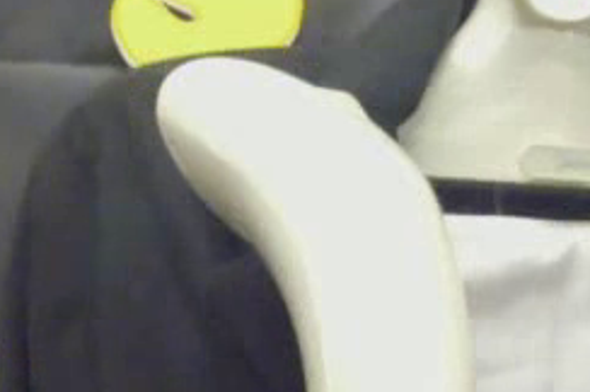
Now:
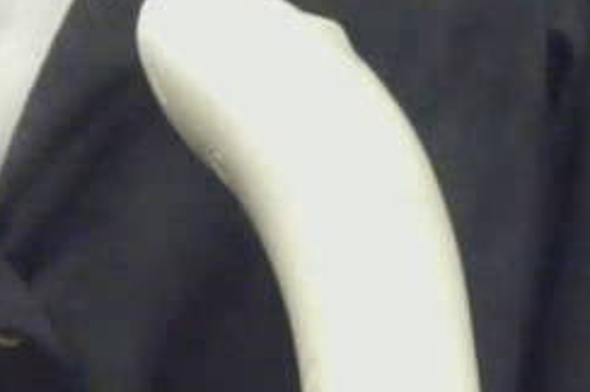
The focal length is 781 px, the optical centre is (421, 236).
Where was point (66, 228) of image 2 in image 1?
out of view
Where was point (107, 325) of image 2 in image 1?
out of view
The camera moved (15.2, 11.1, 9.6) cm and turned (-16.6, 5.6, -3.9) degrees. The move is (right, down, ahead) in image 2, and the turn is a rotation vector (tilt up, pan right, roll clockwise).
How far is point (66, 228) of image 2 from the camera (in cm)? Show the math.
Match in image 1: out of view, so can't triangulate
Depth ≈ 21.3 cm
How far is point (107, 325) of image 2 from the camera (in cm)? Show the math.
Match in image 1: out of view, so can't triangulate
Depth ≈ 22.1 cm
